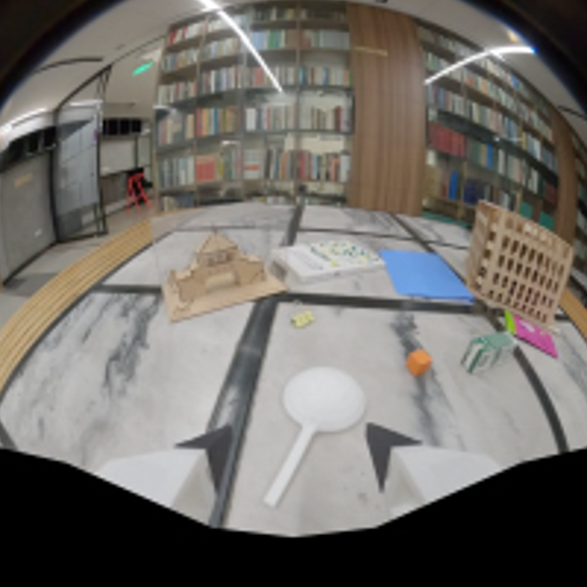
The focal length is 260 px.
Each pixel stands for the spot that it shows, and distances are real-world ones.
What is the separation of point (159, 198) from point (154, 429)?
269.0cm

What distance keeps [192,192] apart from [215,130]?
70.7cm

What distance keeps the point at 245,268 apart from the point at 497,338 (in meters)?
0.568

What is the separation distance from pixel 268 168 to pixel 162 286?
1927mm

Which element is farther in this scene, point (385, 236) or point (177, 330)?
point (385, 236)

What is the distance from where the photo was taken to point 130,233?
143.8 cm

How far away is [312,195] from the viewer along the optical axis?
2398 mm

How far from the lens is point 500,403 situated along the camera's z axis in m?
0.289

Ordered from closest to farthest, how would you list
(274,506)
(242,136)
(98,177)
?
(274,506), (242,136), (98,177)

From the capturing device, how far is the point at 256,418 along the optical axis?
303mm

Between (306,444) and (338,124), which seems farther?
(338,124)

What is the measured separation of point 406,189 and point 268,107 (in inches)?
57.03

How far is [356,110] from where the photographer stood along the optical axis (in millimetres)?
1760

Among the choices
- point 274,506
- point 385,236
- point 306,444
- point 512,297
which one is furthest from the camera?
point 385,236

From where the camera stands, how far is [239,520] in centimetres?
17.7

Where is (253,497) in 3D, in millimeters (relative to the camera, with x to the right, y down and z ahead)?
(-42, 215, 205)

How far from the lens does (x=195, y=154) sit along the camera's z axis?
6.852 feet

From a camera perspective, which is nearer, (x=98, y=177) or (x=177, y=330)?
(x=177, y=330)

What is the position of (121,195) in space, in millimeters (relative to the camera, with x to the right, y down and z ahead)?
(-4302, -2549, 5023)

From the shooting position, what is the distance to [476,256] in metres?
0.633

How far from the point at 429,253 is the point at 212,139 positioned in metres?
2.150

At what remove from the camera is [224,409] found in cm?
31.1

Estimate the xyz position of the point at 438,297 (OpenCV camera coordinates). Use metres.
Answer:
(0.375, 0.007, 0.588)
